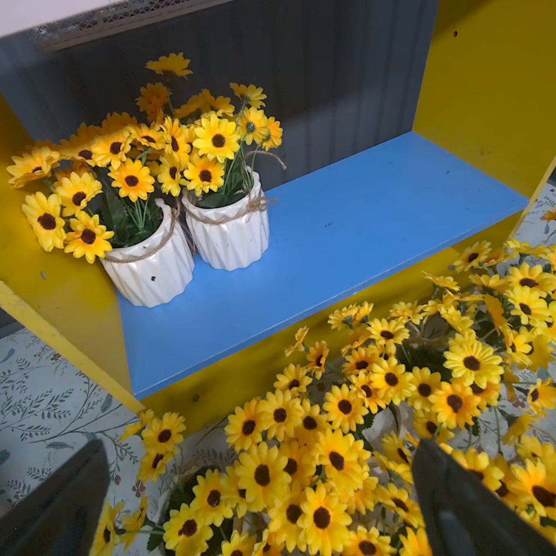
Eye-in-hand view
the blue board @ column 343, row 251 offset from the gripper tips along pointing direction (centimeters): 26.8
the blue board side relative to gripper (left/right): right
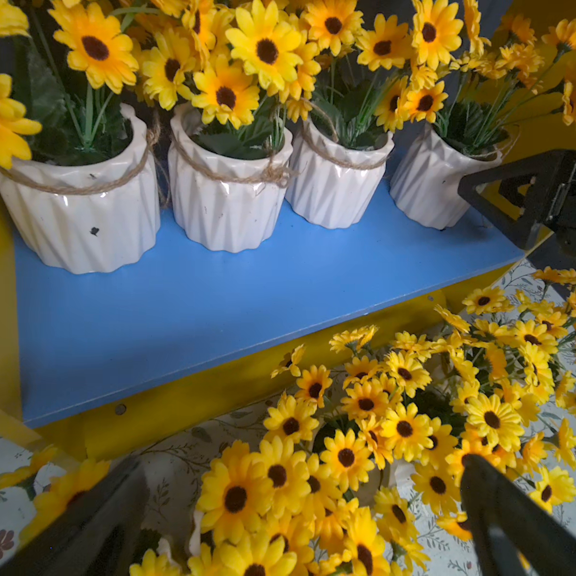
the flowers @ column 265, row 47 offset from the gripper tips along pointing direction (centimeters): 13.8
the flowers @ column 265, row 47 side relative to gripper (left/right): left
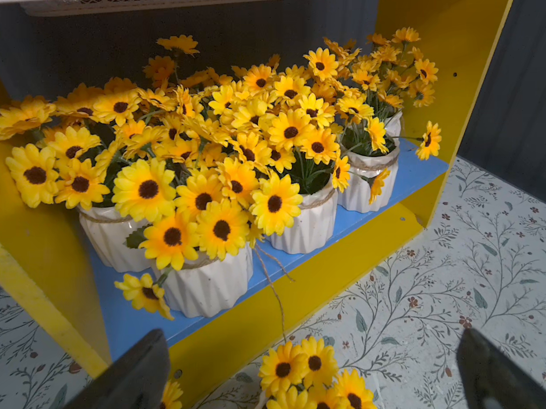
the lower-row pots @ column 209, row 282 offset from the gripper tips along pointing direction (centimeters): 12.3
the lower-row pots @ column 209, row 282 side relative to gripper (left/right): left
